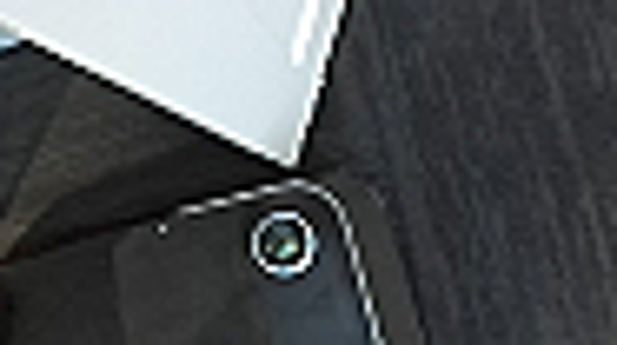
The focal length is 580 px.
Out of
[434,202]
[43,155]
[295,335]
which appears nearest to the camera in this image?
[295,335]

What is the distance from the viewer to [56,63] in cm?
89.8

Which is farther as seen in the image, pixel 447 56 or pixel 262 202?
pixel 447 56

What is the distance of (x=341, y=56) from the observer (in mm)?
799

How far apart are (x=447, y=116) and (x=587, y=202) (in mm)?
186

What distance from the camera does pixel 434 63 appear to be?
0.77 meters

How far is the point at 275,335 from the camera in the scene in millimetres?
491

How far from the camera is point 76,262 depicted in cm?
61.1

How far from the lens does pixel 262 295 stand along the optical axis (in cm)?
50.3

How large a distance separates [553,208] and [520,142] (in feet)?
0.29

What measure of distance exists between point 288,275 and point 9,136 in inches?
25.33

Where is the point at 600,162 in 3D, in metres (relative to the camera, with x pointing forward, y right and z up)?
(0.720, 0.333, 0.010)

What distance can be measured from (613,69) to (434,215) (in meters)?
0.26

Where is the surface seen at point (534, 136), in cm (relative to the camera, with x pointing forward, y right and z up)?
(73.8, 26.6, 4.3)

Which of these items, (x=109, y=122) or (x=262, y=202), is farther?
(x=109, y=122)

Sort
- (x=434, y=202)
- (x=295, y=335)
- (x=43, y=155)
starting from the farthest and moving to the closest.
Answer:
(x=43, y=155)
(x=434, y=202)
(x=295, y=335)

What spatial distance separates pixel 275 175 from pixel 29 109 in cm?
43.8

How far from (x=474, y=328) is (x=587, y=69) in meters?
0.33

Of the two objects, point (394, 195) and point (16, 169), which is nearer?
point (394, 195)

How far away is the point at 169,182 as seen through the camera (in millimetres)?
830

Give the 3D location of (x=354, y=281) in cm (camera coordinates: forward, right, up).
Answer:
(48.5, 3.7, -9.1)

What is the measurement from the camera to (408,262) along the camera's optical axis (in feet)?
2.44

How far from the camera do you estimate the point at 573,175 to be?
72.3cm
